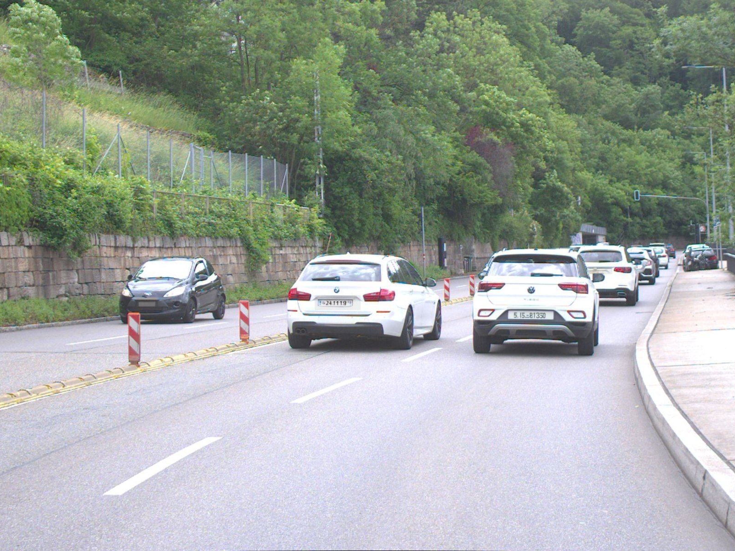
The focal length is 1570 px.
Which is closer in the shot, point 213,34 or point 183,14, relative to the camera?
point 213,34

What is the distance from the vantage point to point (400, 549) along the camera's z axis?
8.14m

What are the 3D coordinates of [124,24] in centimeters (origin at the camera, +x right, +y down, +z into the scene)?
(-1106, -1136, 7143)

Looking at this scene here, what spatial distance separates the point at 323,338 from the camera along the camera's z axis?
2349 centimetres

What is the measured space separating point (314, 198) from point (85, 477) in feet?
177

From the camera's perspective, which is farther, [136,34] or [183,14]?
[183,14]

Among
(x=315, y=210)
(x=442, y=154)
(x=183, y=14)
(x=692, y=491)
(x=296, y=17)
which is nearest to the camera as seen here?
(x=692, y=491)

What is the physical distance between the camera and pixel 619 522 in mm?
8949

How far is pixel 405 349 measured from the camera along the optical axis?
23.4 metres

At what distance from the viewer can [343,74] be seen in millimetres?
64806

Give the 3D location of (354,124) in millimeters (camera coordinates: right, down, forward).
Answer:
(-502, -5973, 62568)

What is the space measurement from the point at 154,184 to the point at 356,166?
24.0m

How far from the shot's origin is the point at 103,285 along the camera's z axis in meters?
36.7

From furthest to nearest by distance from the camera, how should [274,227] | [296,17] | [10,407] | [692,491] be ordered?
[296,17]
[274,227]
[10,407]
[692,491]

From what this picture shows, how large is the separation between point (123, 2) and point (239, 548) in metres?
62.2

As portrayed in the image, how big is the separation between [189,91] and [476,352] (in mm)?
47976

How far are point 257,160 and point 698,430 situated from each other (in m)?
54.3

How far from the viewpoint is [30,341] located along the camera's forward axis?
2694cm

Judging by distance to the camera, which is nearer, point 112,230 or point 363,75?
point 112,230

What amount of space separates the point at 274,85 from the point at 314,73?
8.12 m

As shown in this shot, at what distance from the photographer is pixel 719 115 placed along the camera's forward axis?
5647cm

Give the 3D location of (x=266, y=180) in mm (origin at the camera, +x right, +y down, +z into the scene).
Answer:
(-4001, -3718, 62128)

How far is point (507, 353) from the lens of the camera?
933 inches
